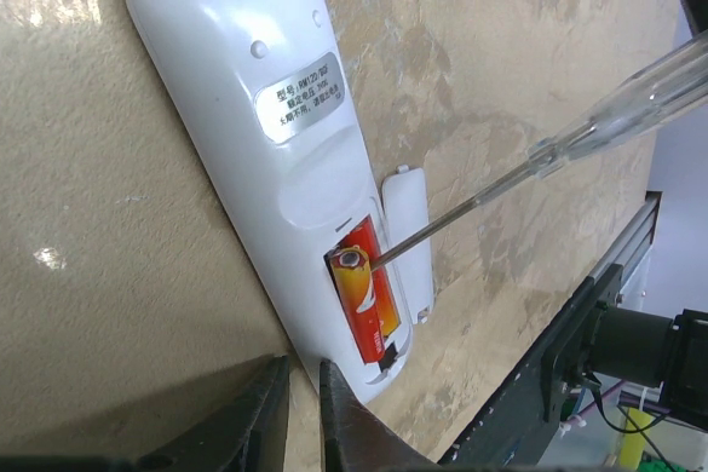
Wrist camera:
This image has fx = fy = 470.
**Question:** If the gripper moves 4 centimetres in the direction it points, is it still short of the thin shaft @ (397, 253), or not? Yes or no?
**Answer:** No.

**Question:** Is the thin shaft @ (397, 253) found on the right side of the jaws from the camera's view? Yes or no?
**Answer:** Yes.

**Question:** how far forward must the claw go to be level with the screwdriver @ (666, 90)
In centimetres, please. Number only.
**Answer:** 1.9

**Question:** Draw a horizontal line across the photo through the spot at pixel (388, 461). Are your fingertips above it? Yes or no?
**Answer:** Yes.

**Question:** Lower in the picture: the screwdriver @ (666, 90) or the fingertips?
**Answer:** The fingertips.

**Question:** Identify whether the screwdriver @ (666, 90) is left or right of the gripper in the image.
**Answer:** right

